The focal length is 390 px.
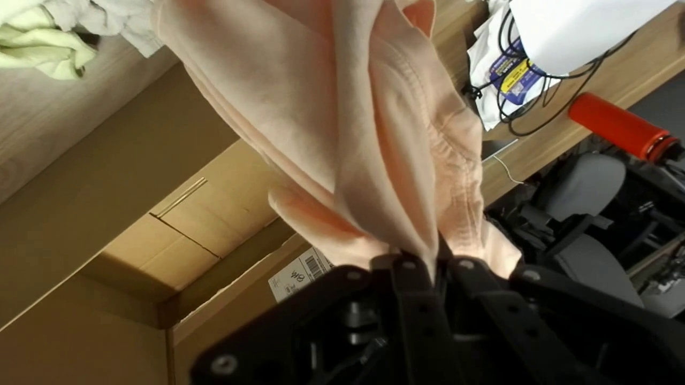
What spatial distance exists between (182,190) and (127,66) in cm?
23.2

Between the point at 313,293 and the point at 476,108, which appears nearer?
the point at 313,293

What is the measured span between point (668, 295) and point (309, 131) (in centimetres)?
323.0

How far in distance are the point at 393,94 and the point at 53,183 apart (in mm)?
573

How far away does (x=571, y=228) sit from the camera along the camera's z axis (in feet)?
5.596

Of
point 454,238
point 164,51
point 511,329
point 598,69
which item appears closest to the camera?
point 511,329

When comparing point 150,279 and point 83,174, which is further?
point 150,279

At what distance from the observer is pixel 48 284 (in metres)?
0.404

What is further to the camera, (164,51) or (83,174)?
(164,51)

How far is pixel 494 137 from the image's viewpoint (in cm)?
98.7

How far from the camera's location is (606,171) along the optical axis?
1892 millimetres

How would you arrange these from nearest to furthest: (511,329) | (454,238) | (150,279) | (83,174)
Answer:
(511,329) < (454,238) < (83,174) < (150,279)

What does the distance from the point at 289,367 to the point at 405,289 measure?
3.9 cm

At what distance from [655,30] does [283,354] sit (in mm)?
1292

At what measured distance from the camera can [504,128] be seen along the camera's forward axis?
0.982 meters

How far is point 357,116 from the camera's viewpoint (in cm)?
14.6

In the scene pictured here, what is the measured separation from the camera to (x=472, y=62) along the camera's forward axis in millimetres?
775

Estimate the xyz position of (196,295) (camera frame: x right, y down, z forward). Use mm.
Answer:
(-304, 209, 810)

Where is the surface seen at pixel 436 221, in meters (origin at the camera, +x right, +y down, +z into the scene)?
(0.037, 0.011, 0.155)

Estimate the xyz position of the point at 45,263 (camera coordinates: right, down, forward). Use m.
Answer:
(-0.326, 0.075, 0.429)

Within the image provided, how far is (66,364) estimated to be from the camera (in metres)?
0.572

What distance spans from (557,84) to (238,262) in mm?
860

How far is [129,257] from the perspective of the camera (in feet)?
2.448
